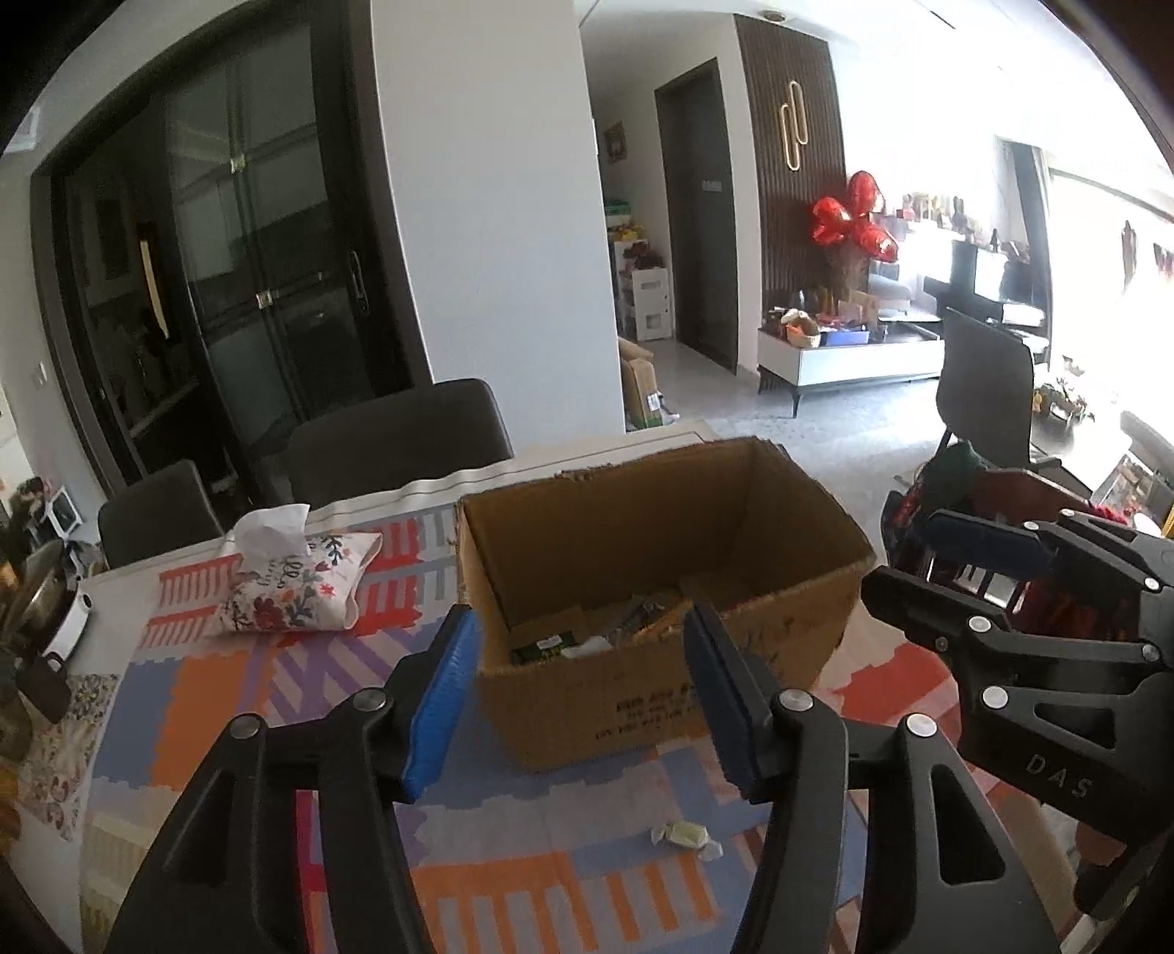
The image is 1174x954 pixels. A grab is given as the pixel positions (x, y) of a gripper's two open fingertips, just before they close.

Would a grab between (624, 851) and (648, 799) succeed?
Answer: No

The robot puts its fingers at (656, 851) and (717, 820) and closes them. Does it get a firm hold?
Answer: Yes

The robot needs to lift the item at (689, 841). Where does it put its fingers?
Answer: [[682, 864], [705, 811]]

